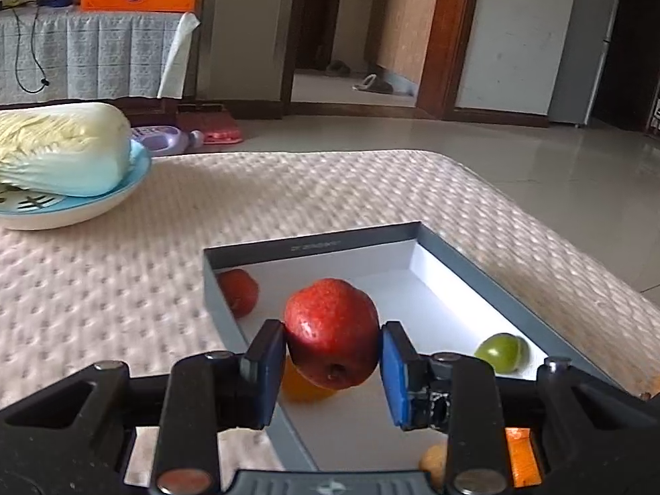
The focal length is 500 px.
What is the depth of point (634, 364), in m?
0.314
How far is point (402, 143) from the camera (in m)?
2.331
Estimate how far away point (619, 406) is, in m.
0.074
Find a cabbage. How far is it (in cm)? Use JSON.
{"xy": [57, 147], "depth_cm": 37.5}
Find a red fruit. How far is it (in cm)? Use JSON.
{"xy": [333, 323], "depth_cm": 14.3}
